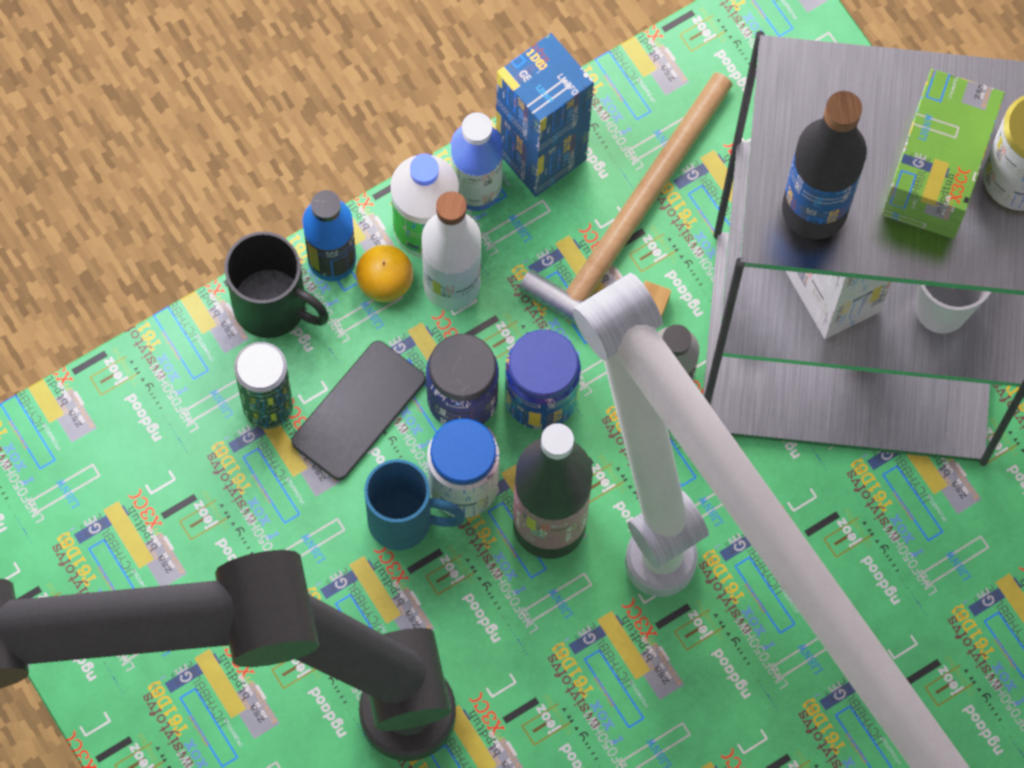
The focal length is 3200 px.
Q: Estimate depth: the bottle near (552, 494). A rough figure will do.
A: Around 3.1 metres.
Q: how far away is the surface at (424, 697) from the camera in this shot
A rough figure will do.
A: Around 3.1 metres.
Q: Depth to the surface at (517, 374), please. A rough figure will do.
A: Around 3.2 metres.
